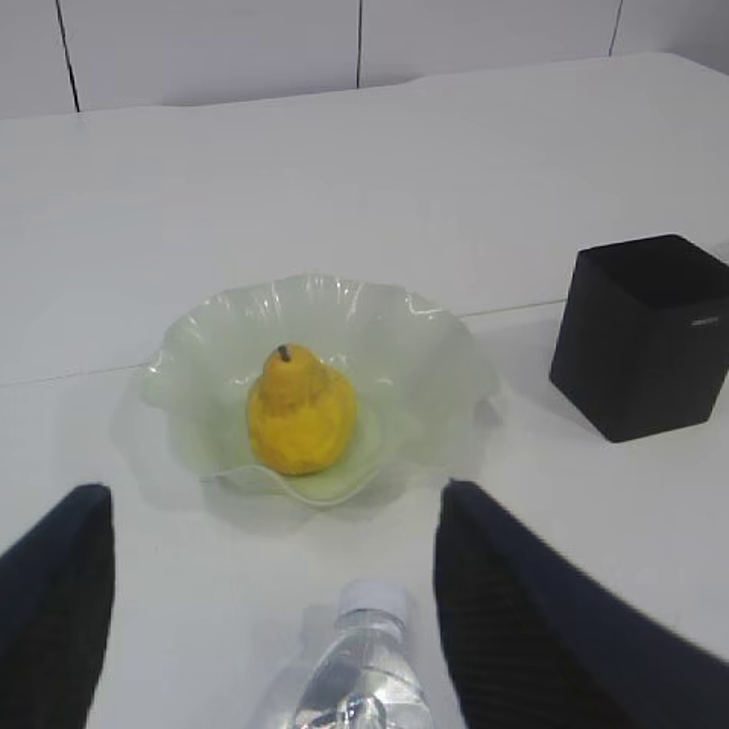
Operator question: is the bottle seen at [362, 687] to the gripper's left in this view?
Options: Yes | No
No
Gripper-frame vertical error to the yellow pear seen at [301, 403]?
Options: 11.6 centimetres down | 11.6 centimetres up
11.6 centimetres down
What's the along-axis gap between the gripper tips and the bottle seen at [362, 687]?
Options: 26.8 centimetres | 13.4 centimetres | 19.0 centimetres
13.4 centimetres
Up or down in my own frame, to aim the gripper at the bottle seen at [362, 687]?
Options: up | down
down
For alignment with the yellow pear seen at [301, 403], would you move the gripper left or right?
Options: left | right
right
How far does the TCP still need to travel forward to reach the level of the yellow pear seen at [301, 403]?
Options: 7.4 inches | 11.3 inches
11.3 inches
